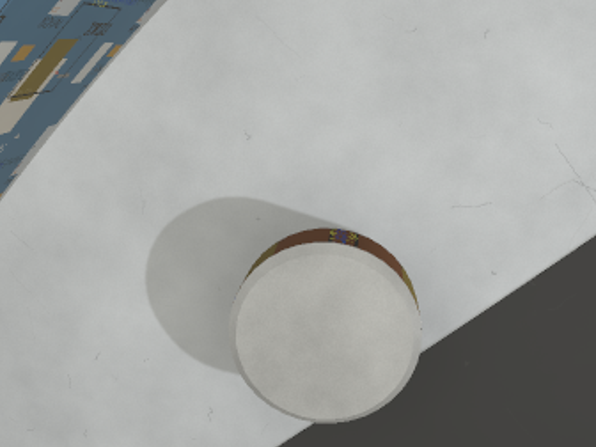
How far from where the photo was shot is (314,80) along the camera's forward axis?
325 millimetres

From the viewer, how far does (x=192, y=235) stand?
346 millimetres

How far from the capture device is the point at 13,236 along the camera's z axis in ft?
1.16

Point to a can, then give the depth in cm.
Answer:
(325,327), 31.3 cm

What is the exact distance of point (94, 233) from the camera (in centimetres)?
35.0

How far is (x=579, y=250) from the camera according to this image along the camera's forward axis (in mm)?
329

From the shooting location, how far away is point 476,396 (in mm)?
350
